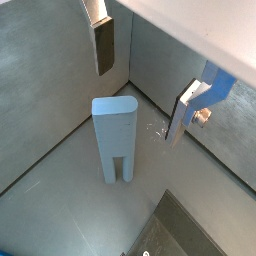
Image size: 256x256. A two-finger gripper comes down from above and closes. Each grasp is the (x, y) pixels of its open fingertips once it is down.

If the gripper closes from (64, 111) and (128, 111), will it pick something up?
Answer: No

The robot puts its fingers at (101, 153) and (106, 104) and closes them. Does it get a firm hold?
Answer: Yes

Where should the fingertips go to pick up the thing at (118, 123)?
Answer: [[90, 128], [141, 123]]

